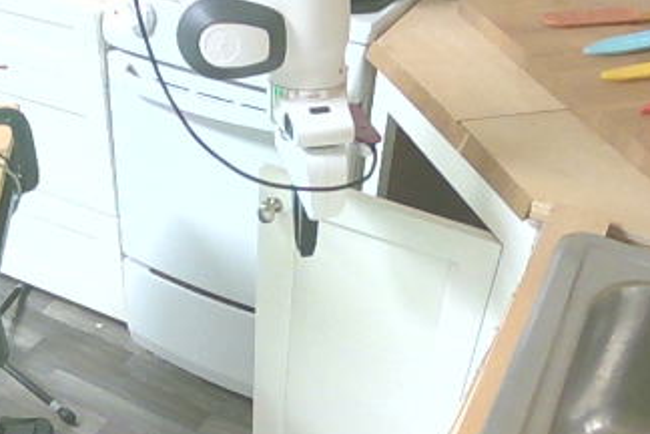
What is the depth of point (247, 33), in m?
0.766
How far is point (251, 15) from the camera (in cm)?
76.0
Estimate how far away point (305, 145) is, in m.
0.801
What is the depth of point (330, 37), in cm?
78.9
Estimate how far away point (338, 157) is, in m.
0.806
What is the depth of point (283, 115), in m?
0.826
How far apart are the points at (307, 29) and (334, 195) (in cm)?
16.9
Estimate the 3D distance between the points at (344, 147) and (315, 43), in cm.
10.8
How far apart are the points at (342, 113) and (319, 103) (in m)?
0.026
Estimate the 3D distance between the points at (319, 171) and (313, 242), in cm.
16.0
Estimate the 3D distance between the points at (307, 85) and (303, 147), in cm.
6.5
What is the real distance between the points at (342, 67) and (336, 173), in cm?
11.4
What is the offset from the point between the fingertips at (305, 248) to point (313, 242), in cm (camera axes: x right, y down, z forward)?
0.9, -0.7, -1.6
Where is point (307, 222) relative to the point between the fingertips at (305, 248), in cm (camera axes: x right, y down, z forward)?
0.1, -3.0, -3.9
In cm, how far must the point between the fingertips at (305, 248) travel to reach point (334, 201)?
15.3
